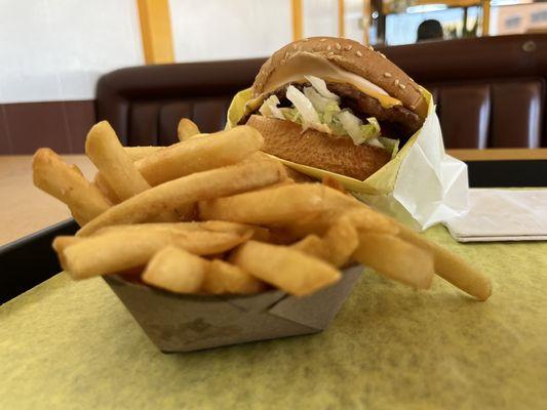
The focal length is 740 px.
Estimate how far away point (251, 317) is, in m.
0.287
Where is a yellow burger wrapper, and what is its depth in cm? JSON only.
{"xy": [402, 176], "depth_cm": 45.3}
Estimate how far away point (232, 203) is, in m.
0.294
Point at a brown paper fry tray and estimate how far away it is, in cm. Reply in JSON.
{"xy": [229, 313], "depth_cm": 28.4}
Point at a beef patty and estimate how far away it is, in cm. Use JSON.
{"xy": [362, 109], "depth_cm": 45.2}
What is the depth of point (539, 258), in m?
0.381
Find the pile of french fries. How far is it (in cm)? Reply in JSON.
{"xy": [227, 220], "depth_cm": 29.5}
